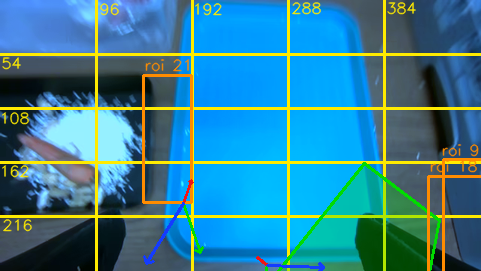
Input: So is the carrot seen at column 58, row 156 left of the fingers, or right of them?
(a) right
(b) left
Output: (b)
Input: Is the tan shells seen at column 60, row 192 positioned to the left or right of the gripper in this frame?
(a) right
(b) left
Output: (b)
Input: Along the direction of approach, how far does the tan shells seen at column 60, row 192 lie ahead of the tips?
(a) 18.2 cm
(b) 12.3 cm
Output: (a)
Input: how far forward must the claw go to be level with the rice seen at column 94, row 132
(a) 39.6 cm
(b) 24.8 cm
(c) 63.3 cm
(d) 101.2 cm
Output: (b)
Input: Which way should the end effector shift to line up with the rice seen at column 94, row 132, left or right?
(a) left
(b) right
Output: (a)
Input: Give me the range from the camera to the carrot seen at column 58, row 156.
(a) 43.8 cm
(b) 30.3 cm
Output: (b)
